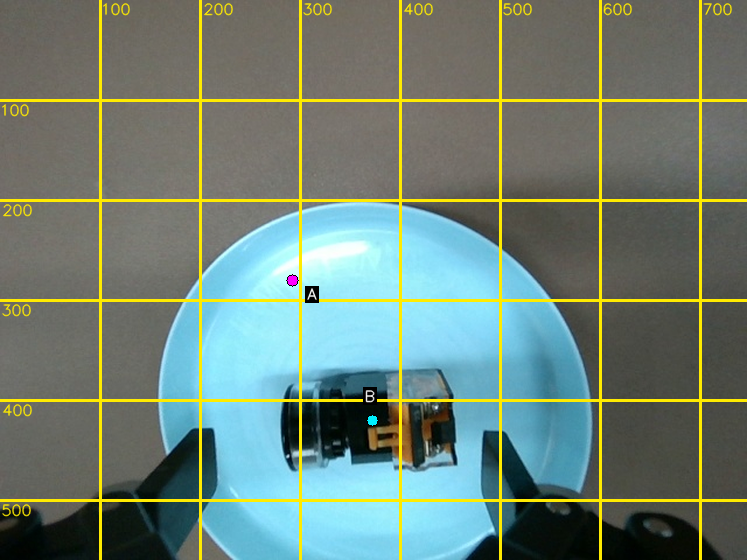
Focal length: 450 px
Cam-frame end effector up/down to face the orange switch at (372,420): Up.
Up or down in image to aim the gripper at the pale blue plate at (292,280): Up.
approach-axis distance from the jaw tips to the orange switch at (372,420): 0.3in.
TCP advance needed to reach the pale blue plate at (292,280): 1.5in.
